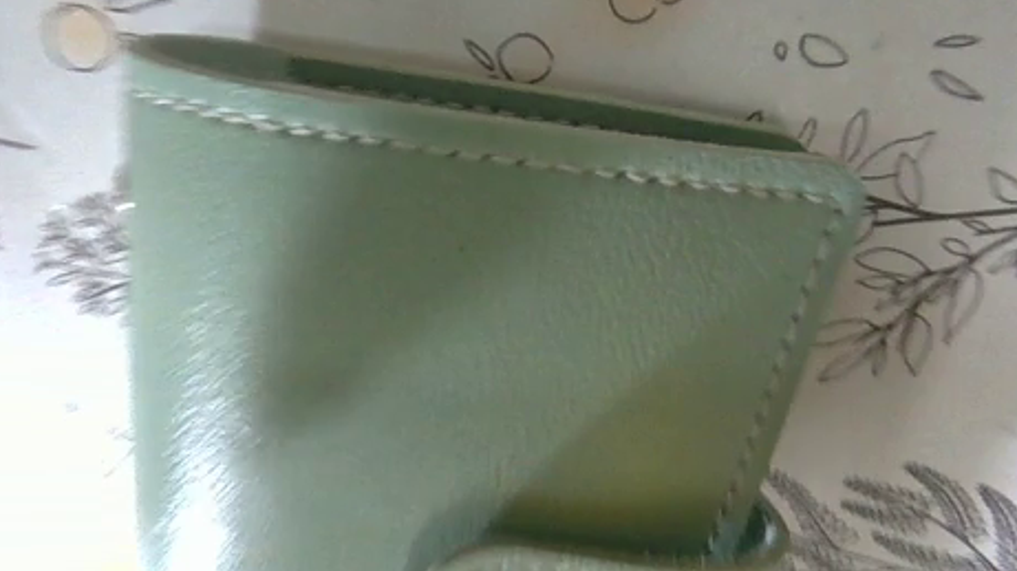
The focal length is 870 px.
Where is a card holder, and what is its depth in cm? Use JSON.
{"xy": [451, 444], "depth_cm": 8.9}
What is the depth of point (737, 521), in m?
0.096
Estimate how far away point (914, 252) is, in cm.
9.7
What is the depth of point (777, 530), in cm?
9.7
